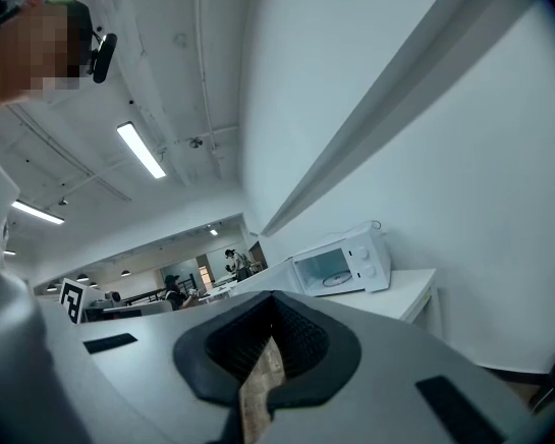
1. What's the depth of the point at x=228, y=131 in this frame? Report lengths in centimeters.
About 229.0 centimeters.
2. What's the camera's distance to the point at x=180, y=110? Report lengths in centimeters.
The camera is 169.1 centimeters from the point at x=180, y=110.
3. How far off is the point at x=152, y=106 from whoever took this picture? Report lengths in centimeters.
137.6 centimeters.
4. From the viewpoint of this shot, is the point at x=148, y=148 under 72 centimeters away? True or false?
false
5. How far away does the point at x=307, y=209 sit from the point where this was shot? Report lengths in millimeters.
Roughly 1522 millimeters from the viewpoint.
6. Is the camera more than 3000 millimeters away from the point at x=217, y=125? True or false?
false
